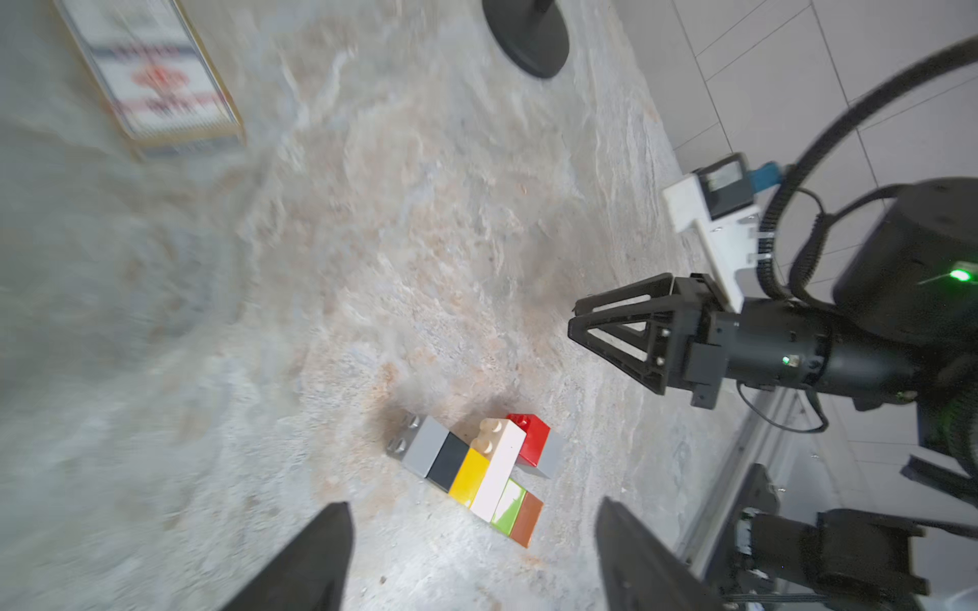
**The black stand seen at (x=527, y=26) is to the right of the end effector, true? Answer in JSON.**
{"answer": true}

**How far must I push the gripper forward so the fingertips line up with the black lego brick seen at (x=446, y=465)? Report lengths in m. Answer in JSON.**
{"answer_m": 0.092}

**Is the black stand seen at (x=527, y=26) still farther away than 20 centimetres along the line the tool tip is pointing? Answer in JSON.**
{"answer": true}

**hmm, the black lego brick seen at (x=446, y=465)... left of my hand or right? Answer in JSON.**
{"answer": "left"}

